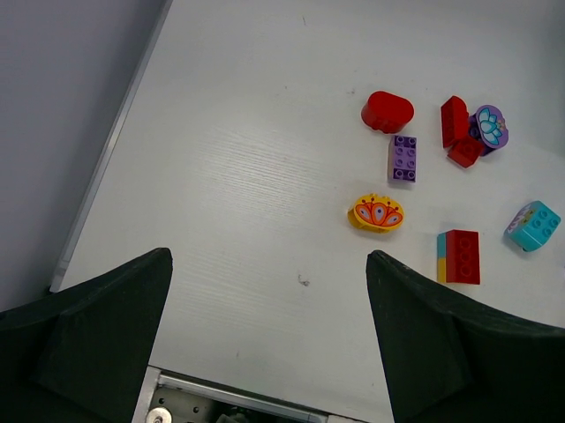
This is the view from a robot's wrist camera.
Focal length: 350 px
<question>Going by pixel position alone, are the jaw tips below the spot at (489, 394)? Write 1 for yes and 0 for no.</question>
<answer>0</answer>
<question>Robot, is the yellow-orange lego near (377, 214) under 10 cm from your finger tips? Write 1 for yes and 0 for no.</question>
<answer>0</answer>
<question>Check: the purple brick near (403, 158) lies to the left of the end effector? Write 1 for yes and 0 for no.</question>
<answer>0</answer>
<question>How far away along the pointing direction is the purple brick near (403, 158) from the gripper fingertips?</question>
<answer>about 0.262 m</answer>
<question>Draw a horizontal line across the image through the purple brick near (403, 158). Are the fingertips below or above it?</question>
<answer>below</answer>
